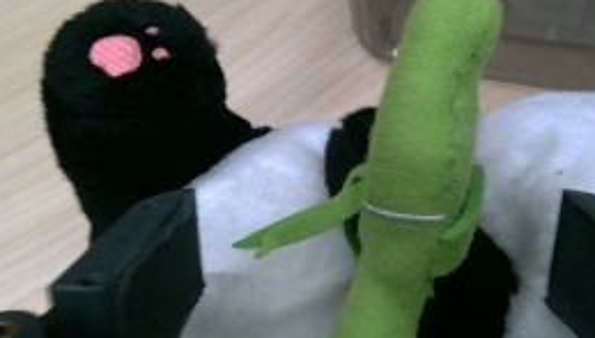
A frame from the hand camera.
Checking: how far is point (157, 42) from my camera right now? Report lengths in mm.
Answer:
I'd estimate 123mm.
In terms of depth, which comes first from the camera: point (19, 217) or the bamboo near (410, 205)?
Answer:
The bamboo near (410, 205).
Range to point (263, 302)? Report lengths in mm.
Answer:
102mm.
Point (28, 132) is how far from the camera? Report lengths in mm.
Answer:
Its depth is about 269mm.
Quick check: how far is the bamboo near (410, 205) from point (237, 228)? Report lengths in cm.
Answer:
My estimate is 4.5cm.
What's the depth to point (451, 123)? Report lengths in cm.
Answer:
It's 8.3cm away.
